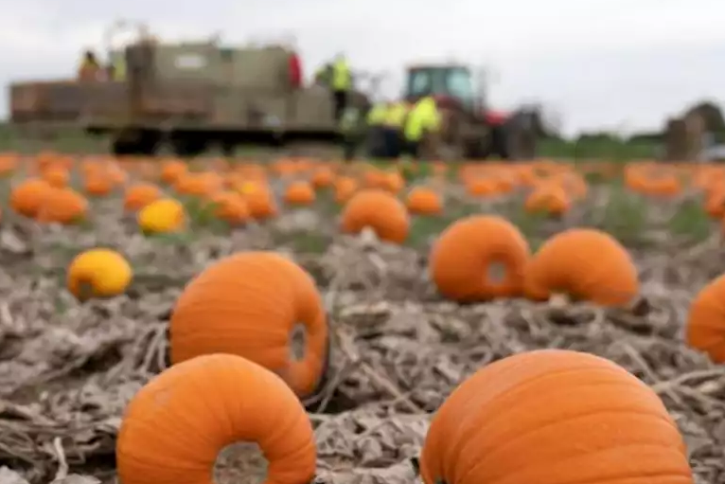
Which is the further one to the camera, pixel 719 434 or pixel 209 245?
pixel 209 245

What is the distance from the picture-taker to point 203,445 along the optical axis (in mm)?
2721

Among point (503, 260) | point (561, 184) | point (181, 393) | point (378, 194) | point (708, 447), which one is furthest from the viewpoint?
point (561, 184)

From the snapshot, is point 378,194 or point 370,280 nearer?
point 370,280

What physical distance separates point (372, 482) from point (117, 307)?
3019 millimetres

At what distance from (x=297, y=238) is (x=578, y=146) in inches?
646

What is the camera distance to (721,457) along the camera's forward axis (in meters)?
3.57

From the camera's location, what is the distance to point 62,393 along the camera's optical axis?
4073mm

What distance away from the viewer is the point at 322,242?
26.7ft

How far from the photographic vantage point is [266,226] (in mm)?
9544

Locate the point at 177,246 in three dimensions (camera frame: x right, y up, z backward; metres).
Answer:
(-1.27, -0.03, -7.38)

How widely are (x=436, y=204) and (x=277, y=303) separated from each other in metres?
7.02

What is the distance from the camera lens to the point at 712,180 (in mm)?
14932

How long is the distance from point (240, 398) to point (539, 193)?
26.2ft

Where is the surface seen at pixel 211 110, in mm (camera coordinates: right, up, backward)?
(-3268, 2846, -23261)

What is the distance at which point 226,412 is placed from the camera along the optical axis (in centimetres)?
273

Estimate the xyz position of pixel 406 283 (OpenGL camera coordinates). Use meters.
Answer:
(0.28, -0.27, -6.89)

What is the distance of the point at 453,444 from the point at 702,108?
3605 cm

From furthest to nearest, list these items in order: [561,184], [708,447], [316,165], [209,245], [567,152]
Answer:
[567,152], [316,165], [561,184], [209,245], [708,447]

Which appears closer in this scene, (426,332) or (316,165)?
(426,332)

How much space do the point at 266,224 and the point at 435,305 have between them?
3.91 meters

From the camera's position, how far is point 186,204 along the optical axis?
9301 millimetres

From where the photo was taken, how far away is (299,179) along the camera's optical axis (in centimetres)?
1334
